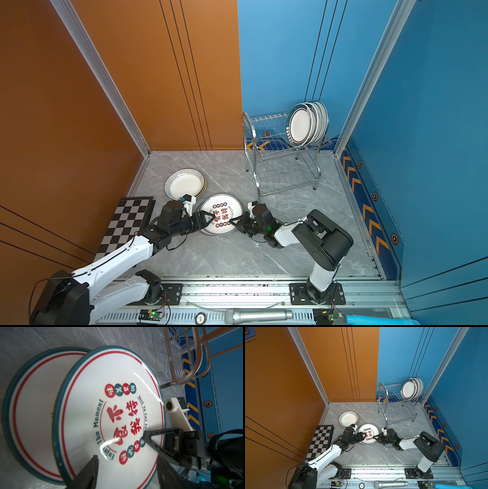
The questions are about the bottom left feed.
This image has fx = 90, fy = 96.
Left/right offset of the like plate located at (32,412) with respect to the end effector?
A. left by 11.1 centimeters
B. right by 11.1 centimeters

A

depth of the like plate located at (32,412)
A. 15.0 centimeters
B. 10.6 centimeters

B

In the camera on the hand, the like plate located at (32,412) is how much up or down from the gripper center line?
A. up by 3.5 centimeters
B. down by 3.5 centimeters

A

